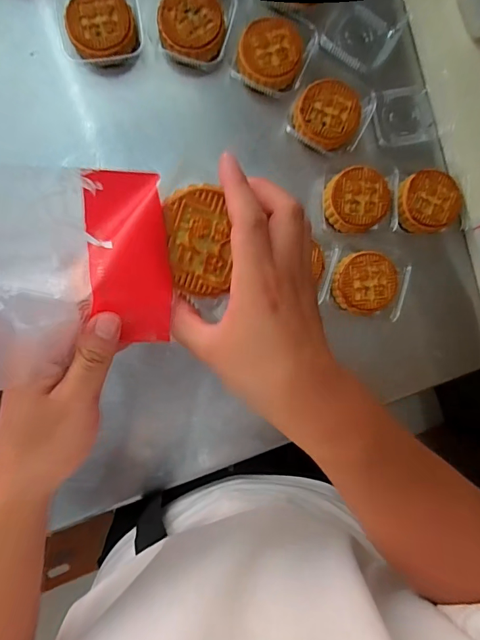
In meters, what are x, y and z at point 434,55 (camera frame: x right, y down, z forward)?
(0.217, -0.294, 0.454)

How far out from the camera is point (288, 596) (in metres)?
0.249

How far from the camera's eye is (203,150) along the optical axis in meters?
0.452

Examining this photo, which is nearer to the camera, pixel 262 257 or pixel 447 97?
pixel 262 257

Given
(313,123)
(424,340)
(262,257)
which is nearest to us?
(262,257)

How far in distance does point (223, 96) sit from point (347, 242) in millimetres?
212

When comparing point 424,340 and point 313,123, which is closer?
point 313,123

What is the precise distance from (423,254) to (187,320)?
340 millimetres

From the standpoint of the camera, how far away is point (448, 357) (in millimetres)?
493

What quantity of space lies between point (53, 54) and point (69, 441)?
16.87 inches

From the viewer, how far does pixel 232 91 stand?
449mm

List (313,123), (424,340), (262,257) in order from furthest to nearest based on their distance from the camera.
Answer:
(424,340) → (313,123) → (262,257)

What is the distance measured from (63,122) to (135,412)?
13.05 inches

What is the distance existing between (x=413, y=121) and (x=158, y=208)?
37.8 cm

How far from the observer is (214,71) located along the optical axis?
442 millimetres

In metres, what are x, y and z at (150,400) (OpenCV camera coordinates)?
(-0.102, 0.091, 0.464)

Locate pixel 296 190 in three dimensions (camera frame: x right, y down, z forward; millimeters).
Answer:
(64, -144, 457)

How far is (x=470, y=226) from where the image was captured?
454 mm

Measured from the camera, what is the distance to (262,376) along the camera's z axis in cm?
22.0

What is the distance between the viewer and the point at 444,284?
0.482 meters

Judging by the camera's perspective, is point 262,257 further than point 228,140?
No

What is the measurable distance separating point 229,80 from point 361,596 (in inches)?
18.88

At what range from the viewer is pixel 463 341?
0.493 m
